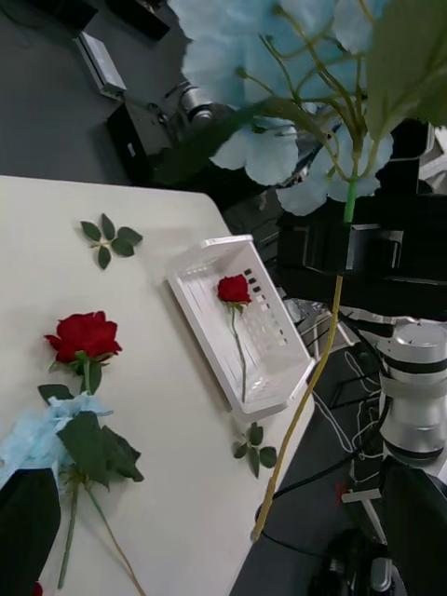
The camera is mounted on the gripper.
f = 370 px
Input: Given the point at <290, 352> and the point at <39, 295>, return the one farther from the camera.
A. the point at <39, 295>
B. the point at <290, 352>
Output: B. the point at <290, 352>
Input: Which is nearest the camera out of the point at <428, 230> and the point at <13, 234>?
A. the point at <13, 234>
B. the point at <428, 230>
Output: B. the point at <428, 230>
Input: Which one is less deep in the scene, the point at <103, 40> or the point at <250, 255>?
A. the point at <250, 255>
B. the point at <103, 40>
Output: A. the point at <250, 255>
